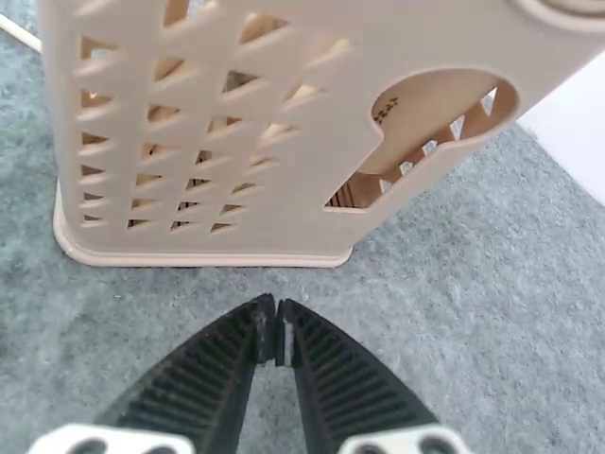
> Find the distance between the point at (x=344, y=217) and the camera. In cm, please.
Around 17.5 cm.
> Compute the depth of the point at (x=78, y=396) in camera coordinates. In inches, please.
Around 6.0 in.
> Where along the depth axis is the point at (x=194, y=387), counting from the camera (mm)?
Around 91 mm.
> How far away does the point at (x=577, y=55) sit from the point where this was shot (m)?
Around 0.109 m.
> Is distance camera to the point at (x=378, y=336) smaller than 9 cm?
No.
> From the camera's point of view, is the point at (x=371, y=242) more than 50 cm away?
No.
